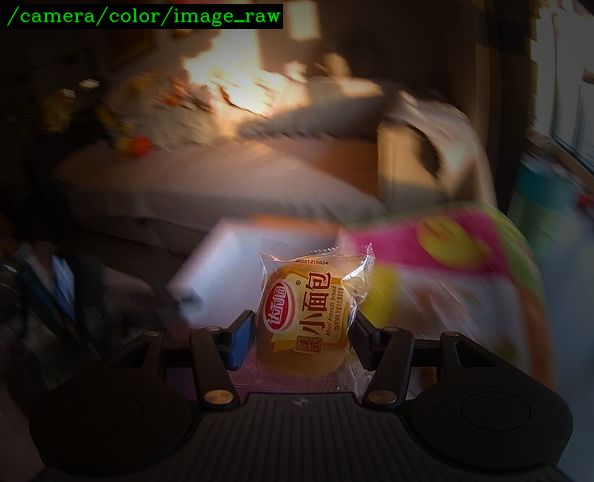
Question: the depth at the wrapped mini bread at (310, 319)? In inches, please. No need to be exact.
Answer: 5 inches.

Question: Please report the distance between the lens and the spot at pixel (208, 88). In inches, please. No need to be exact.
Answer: 51 inches.

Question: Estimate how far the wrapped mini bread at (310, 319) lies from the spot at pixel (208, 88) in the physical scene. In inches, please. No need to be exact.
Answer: 63 inches.

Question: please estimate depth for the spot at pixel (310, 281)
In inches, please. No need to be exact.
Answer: 5 inches.

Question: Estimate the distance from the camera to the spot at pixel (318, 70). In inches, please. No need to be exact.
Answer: 50 inches.

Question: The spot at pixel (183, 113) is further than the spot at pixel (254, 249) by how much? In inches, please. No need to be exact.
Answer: 40 inches.

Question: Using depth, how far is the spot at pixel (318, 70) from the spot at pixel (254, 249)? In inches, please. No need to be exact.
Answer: 51 inches.

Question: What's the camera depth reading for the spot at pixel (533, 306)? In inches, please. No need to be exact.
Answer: 12 inches.

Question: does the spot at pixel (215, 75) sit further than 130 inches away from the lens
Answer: No.

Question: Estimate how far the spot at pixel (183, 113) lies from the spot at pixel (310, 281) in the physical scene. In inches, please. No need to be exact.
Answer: 69 inches.

